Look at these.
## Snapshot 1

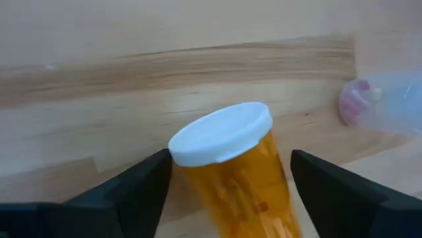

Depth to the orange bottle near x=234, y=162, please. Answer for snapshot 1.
About 8.4 cm.
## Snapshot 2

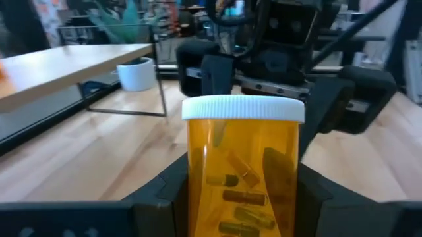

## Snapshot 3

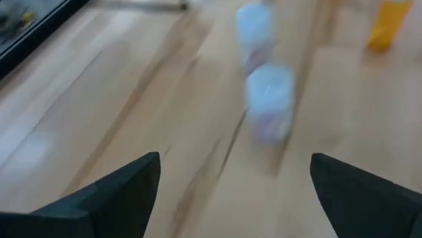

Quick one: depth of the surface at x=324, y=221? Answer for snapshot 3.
About 16.2 cm.
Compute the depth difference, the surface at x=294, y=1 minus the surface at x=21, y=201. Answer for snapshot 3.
About 8.7 cm.
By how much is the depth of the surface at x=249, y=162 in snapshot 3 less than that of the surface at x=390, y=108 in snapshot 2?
22.7 cm.
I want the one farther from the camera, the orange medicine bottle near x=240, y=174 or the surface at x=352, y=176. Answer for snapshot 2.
The surface at x=352, y=176.
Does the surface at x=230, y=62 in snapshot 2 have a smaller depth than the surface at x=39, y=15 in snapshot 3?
Yes.
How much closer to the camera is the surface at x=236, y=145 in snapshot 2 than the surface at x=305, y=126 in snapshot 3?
13.5 cm.
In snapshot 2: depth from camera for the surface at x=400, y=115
About 39.6 cm.
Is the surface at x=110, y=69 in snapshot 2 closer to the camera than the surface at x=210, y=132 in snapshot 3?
No.
